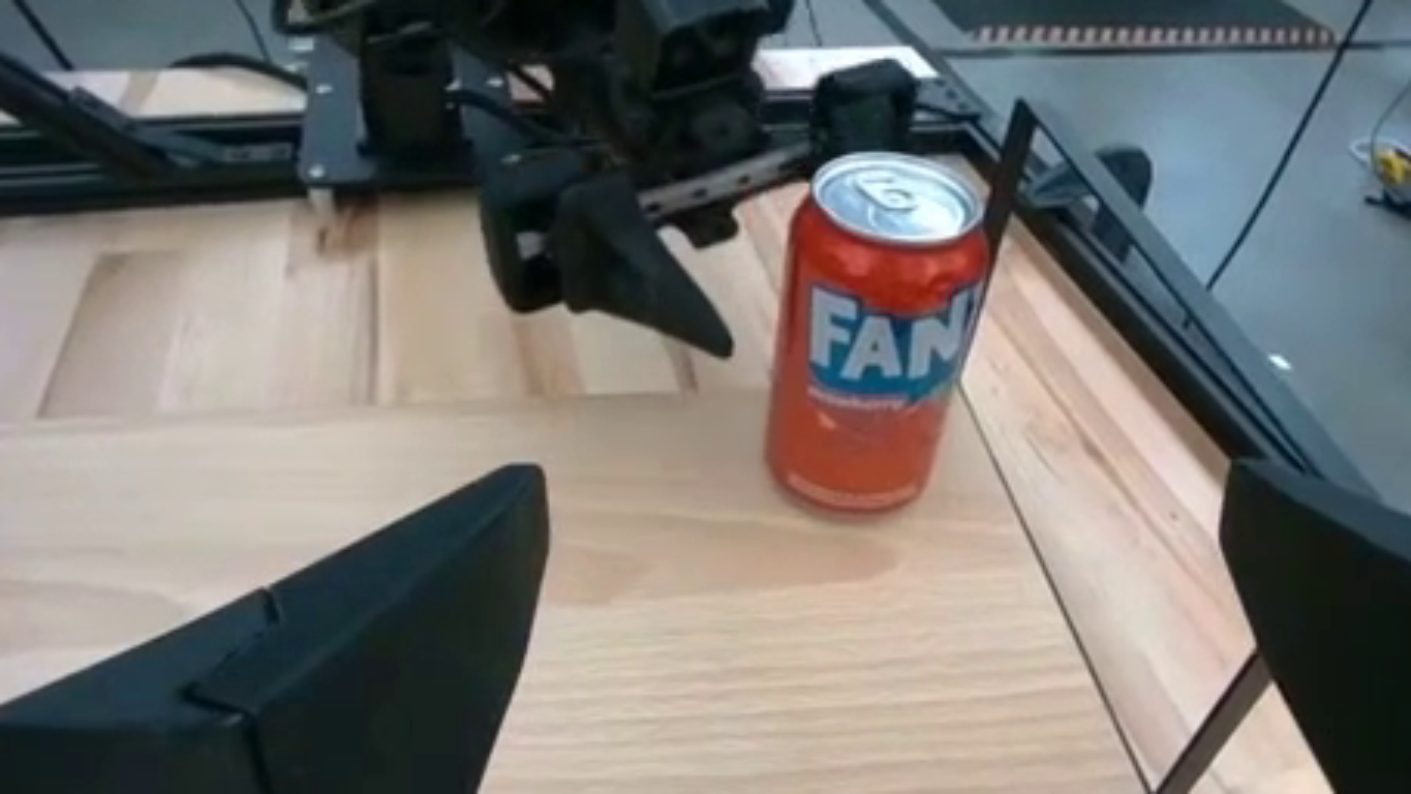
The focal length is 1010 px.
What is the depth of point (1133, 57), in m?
3.191
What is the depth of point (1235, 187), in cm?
255.3
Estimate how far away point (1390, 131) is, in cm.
295.6
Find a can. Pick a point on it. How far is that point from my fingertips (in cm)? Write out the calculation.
Where the fingertips would meet: at (900, 496), depth ≈ 10.9 cm
Can: at (888, 246), depth ≈ 29.9 cm
Forward = object depth − fingertip depth = 29.9 − 10.9 = 19.0 cm
Right of the fingertips ≈ 1.5 cm
Down from the fingertips ≈ -4.2 cm
Total distance = √(forward² + right² + down²) = √(19.0² + 1.5² + (-4.2)²) = 19.5 cm
